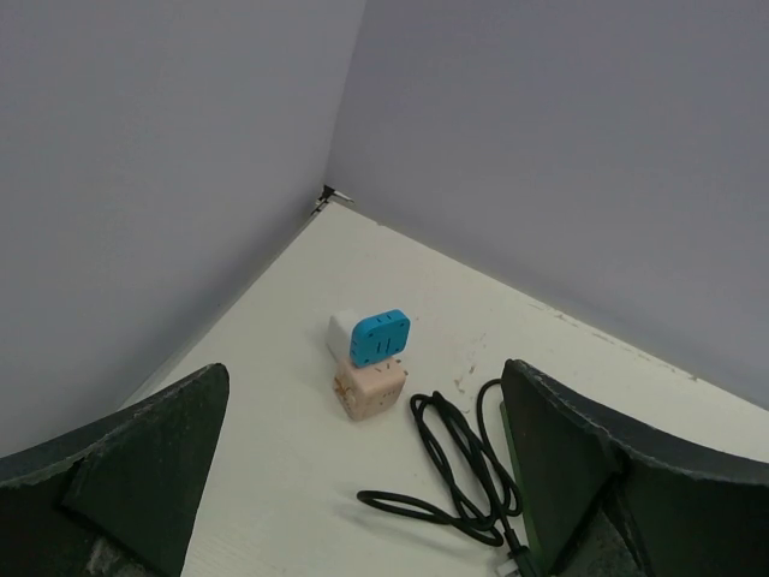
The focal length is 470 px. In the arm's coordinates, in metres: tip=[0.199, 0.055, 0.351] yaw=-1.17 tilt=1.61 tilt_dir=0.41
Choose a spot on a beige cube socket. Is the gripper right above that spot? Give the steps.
Beige cube socket: at (370, 388)
Going straight down, the gripper lands: below the image
Error right in the image: about 0.070 m
Error up in the image: about 0.181 m
Image right, in the arm's axes = (cos(yaw), sin(yaw)) = (cos(-1.17), sin(-1.17)) = (0.390, -0.921)
Image up, in the arm's axes = (-sin(yaw), cos(yaw)) = (0.921, 0.390)
Move = error right * image right + error up * image up = 0.070 * (0.390, -0.921) + 0.181 * (0.921, 0.390) = (0.194, 0.006) m
New position = tip + move = (0.199, 0.055) + (0.194, 0.006) = (0.393, 0.061) m
Distance to move = sqrt(0.194^2 + 0.006^2) = 0.194 m
Lined up (within 0.02 m)? 0.194 >= 0.02, so no
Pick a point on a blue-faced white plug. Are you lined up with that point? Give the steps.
Blue-faced white plug: at (377, 335)
Going straight down, the gripper lands: below the image
Error right in the image: about 0.066 m
Error up in the image: about 0.217 m
Image right, in the arm's axes = (cos(yaw), sin(yaw)) = (cos(-1.17), sin(-1.17)) = (0.390, -0.921)
Image up, in the arm's axes = (-sin(yaw), cos(yaw)) = (0.921, 0.390)
Move = error right * image right + error up * image up = 0.066 * (0.390, -0.921) + 0.217 * (0.921, 0.390) = (0.226, 0.024) m
New position = tip + move = (0.199, 0.055) + (0.226, 0.024) = (0.425, 0.079) m
Distance to move = sqrt(0.226^2 + 0.024^2) = 0.227 m
Lined up (within 0.02 m)? 0.227 >= 0.02, so no
